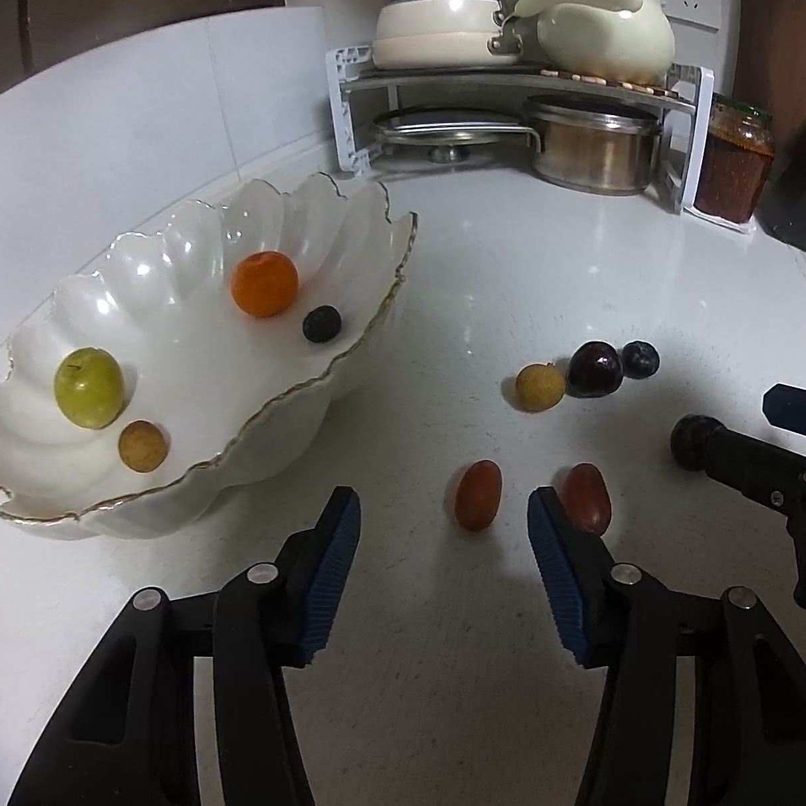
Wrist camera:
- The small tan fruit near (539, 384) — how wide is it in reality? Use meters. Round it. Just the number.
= 0.02
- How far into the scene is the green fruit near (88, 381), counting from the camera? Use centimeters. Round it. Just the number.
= 17
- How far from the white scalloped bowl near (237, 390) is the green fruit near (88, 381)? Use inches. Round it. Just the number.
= 4
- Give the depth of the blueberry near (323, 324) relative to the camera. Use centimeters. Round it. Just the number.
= 22
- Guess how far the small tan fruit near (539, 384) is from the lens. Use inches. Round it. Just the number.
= 7
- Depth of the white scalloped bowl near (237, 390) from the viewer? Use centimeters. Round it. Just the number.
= 21
